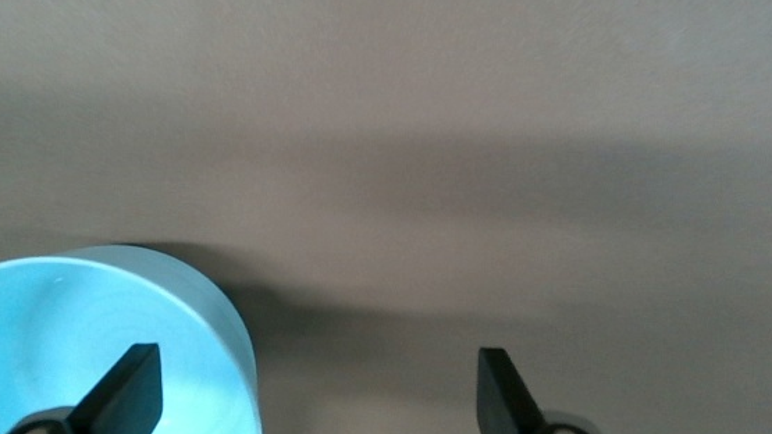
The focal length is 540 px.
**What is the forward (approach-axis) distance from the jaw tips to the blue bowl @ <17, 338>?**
38 mm

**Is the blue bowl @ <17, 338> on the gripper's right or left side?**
Left

